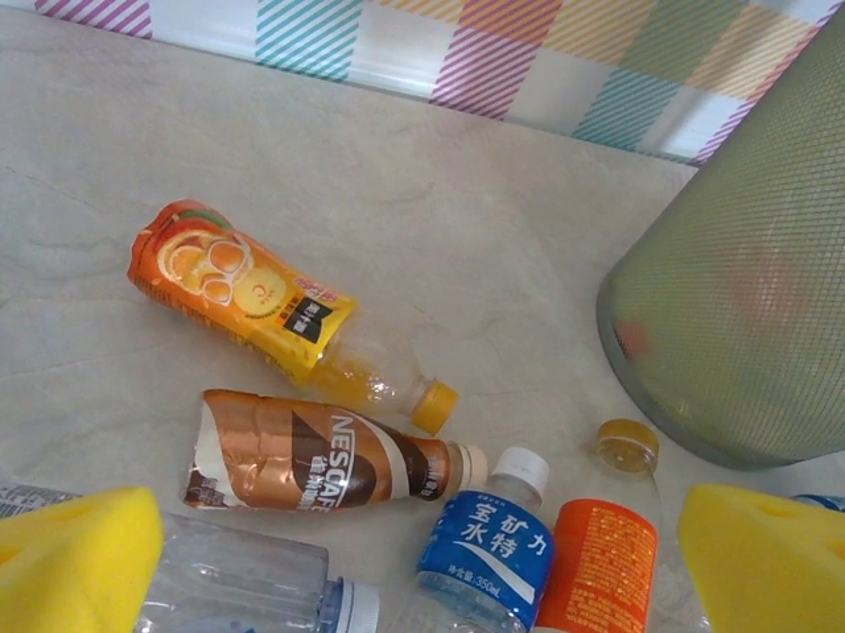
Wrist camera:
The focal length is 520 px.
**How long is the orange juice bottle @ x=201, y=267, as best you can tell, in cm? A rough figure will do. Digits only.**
20

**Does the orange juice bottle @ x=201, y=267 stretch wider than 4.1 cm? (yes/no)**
yes

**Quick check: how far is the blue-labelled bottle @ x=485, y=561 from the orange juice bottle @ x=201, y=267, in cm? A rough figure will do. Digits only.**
21

